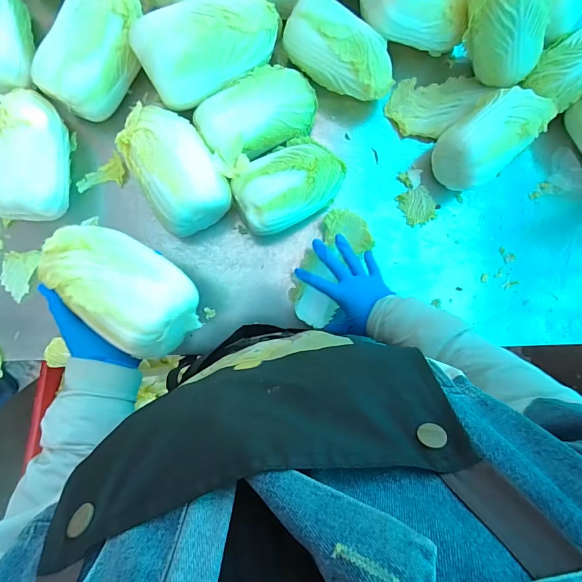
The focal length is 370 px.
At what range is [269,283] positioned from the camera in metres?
0.551

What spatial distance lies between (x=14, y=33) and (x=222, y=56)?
0.876 feet

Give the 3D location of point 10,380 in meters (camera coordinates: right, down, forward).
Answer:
(-0.811, 0.259, 1.064)

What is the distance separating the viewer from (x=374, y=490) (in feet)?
0.588

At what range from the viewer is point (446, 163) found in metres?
0.526

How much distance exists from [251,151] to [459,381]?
15.39 inches

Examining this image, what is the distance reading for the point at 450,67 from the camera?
0.576m

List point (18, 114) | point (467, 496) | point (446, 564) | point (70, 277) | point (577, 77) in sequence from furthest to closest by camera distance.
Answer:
point (577, 77) > point (18, 114) > point (70, 277) > point (467, 496) > point (446, 564)

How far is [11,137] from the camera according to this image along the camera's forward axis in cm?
44.5

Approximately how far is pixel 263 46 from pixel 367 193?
247 mm

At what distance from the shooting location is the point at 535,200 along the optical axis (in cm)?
57.9

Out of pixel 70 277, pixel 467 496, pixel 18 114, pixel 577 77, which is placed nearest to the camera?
pixel 467 496

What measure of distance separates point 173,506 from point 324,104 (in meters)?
0.558

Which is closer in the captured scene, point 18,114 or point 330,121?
point 18,114

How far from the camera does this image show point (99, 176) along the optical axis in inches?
20.92

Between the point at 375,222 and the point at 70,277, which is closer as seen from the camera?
the point at 70,277

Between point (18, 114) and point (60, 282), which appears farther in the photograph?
point (18, 114)

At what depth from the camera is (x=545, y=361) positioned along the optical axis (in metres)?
0.902

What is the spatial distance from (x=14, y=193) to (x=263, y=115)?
0.326m

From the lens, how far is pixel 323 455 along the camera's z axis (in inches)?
7.28

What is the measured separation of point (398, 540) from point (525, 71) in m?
0.635

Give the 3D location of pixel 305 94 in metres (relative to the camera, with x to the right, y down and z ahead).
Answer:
(0.020, -0.278, 0.520)

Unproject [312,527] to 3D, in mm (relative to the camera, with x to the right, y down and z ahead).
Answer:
(9, 96, 150)
